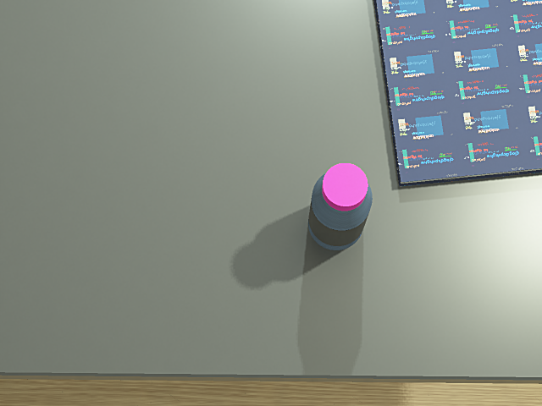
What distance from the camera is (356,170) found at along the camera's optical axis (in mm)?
787

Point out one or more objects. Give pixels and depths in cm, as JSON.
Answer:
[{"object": "bottle", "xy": [340, 206], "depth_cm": 78.3}]

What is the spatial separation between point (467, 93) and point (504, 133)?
41 millimetres

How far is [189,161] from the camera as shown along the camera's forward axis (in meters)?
0.904

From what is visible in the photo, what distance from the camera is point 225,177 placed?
0.901 m

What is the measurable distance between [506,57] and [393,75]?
89 millimetres

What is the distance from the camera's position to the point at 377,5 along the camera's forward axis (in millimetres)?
922

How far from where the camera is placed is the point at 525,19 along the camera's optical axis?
920 mm

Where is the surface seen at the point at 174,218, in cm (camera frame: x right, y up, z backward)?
(-7.3, -1.2, -89.3)

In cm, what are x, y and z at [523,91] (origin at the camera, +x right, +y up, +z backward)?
(19.4, 8.6, -90.5)

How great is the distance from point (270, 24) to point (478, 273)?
25.4cm

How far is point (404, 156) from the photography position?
89.2cm

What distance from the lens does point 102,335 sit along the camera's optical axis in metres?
0.871

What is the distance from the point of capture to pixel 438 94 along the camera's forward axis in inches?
35.60

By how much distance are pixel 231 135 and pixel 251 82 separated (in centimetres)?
4.6
